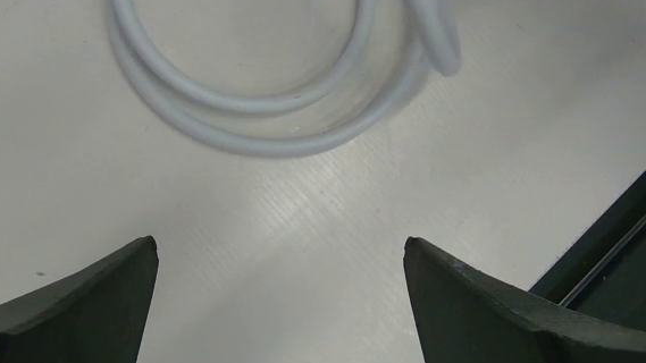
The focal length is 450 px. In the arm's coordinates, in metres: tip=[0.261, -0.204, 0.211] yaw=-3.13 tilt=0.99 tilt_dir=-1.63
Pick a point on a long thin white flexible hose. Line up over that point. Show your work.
Long thin white flexible hose: at (158, 81)
Where the gripper would land: (256, 244)
Gap right in the picture ≈ -0.076 m
Gap up in the picture ≈ 0.123 m
Picture right, in the arm's axes = (cos(yaw), sin(yaw)) = (cos(-3.13), sin(-3.13)) = (-1.000, -0.012)
Picture up, in the arm's axes = (-sin(yaw), cos(yaw)) = (0.012, -1.000)
Move = gap right * picture right + gap up * picture up = -0.076 * (-1.000, -0.012) + 0.123 * (0.012, -1.000) = (0.077, -0.122) m
New position = tip + move = (0.261, -0.204) + (0.077, -0.122) = (0.338, -0.326) m
Distance to move = sqrt(0.077^2 + (-0.122)^2) = 0.144 m
Already lined up (within 0.02 m)? 0.144 >= 0.02, so no
